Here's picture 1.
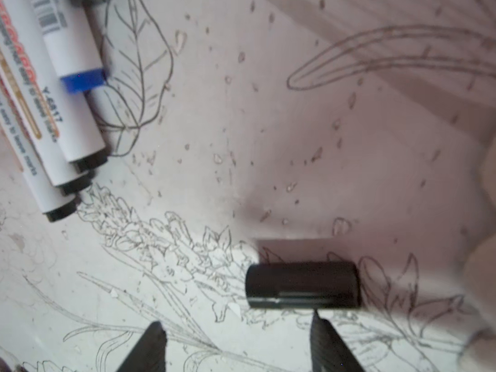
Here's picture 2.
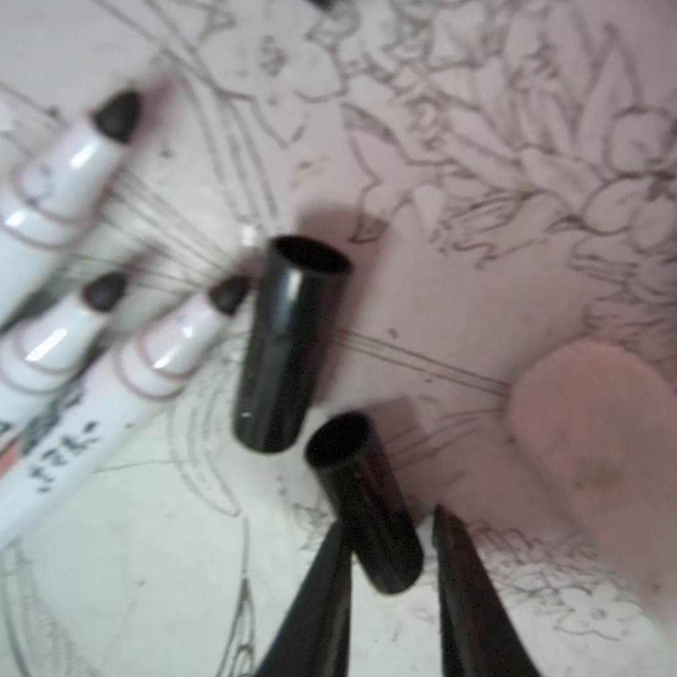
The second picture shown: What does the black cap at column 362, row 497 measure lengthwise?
1.6 inches

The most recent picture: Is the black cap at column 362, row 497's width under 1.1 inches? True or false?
true

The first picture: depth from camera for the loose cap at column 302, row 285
3.7 inches

